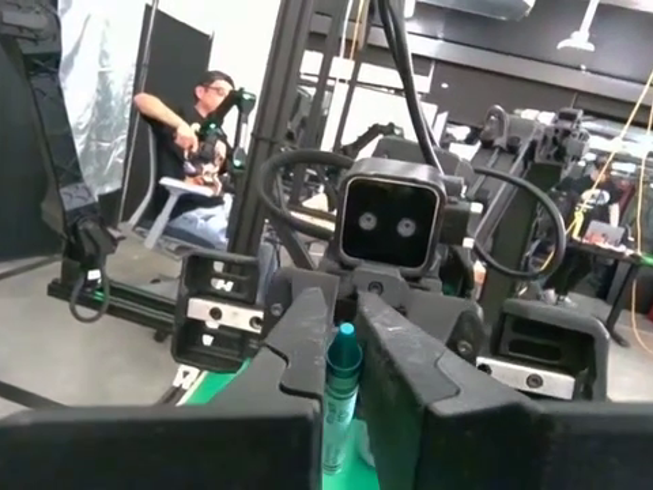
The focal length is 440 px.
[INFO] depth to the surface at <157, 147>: 236.4 centimetres
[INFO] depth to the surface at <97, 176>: 308.2 centimetres
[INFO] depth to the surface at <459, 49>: 404.4 centimetres
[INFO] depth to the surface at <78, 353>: 193.1 centimetres
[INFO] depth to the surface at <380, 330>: 8.4 centimetres
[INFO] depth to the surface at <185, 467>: 3.4 centimetres
